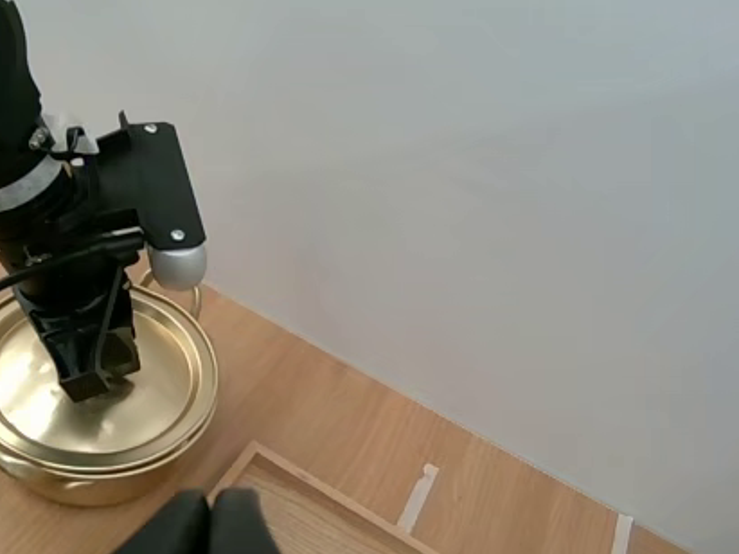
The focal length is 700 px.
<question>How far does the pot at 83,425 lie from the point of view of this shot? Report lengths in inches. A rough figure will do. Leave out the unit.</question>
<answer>16</answer>
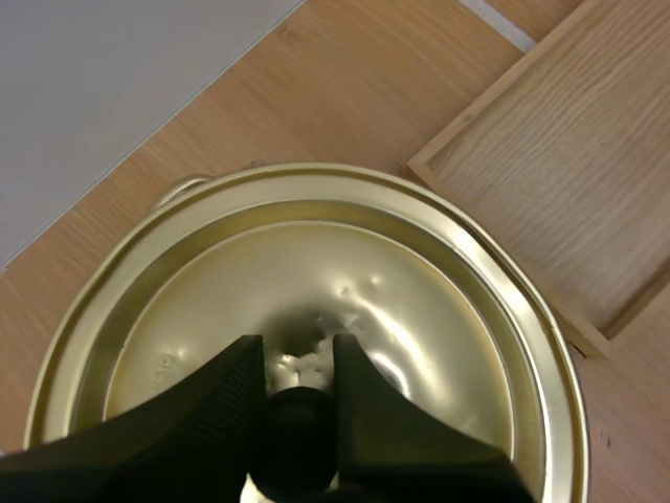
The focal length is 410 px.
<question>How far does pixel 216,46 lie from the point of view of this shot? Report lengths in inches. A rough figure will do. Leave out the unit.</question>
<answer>12</answer>
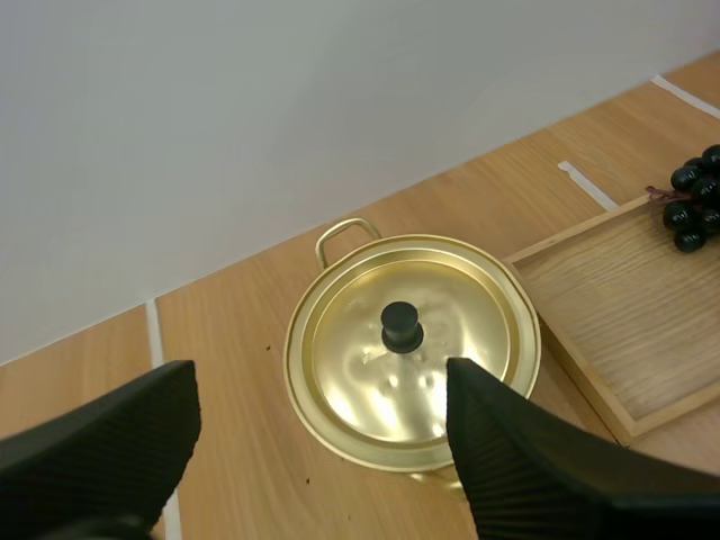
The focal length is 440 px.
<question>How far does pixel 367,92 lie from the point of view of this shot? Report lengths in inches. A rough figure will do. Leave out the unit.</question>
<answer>15</answer>
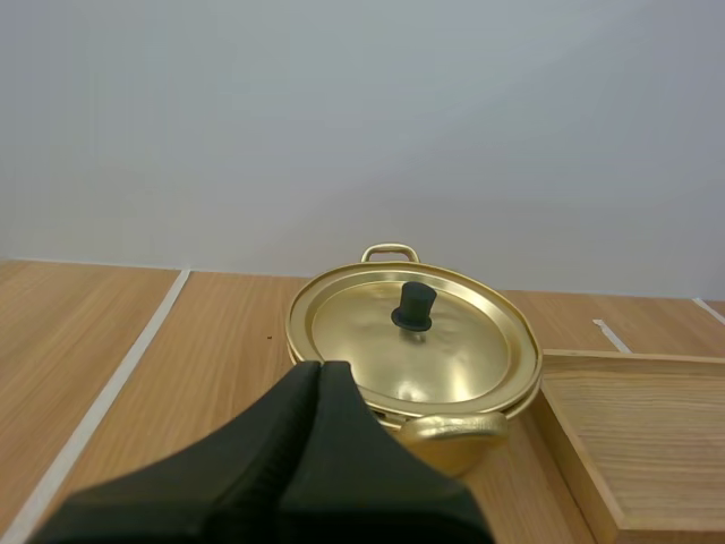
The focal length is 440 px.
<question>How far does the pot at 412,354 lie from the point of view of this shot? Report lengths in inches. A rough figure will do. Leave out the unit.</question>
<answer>11</answer>
